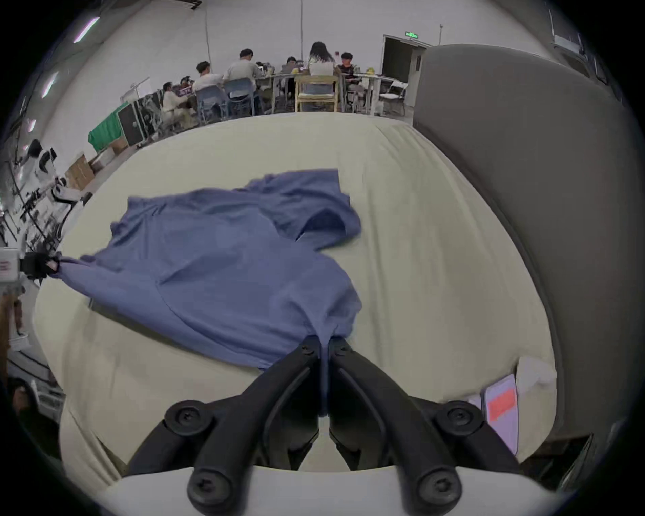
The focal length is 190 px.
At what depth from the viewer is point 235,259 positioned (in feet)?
0.86

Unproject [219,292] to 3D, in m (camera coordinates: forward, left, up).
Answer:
(0.232, 0.137, -0.046)

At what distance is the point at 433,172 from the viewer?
474 mm

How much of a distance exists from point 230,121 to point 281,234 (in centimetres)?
107.7

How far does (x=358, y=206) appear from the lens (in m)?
0.36

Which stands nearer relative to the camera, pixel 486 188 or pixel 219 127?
pixel 486 188

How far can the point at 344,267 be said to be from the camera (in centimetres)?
27.8

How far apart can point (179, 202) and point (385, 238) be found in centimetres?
45.6

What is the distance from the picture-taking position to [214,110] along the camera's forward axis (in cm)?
251.0

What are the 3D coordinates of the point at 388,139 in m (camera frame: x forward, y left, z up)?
(0.617, -0.251, 0.451)

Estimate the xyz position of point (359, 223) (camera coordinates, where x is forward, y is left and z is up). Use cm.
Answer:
(32.8, -6.4, 6.1)

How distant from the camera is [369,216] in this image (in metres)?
0.34

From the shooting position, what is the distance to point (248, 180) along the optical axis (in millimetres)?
419

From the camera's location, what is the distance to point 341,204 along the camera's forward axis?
0.33 metres

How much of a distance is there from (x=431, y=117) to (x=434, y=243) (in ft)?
2.57

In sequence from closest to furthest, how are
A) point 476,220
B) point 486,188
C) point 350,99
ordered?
1. point 476,220
2. point 486,188
3. point 350,99

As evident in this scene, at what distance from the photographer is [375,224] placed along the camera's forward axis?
1.087 feet

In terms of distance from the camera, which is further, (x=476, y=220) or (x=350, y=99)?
(x=350, y=99)

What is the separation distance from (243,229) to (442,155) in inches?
29.12

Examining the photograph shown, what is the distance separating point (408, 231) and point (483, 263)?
168mm

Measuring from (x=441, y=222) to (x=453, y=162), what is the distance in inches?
17.40

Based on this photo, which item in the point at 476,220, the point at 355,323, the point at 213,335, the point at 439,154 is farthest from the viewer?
the point at 439,154
